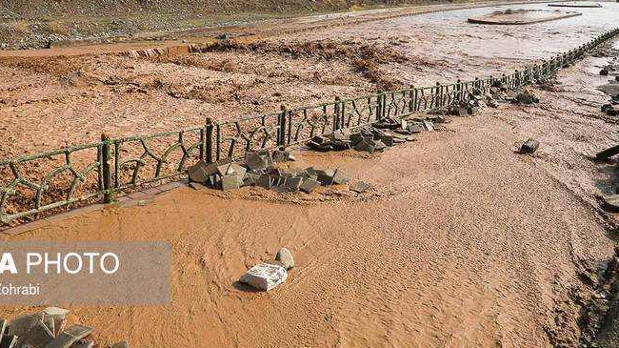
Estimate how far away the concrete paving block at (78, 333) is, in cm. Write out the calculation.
Edges: (63, 332), (93, 329)
True size ≈ 26.9 cm
Apparent size = √((93 − 63)² + (332 − 329)²) = 30 px
Focal length ≈ 520 px
Distance from the camera = focal length × true size ÷ apparent size = 520 × 26.9 ÷ 30 = 466.3 cm
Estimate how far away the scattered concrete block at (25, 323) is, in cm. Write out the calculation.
Edges: (8, 330), (42, 319)
True size ≈ 30.1 cm
Apparent size = √((42 − 8)² + (330 − 319)²) = 36 px
Distance from the camera = focal length × true size ÷ apparent size = 520 × 30.1 ÷ 36 = 434.8 cm
